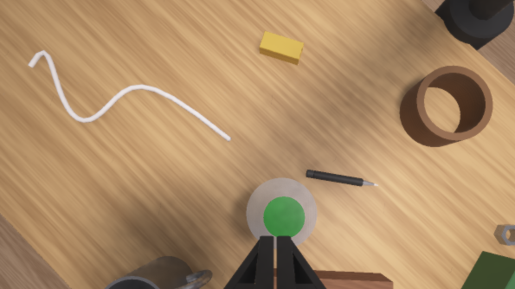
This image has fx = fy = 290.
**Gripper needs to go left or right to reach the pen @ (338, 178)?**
Right

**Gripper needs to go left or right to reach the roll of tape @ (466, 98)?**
Right

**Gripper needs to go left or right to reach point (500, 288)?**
Right

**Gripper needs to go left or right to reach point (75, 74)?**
Left

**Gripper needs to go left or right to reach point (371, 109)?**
Right

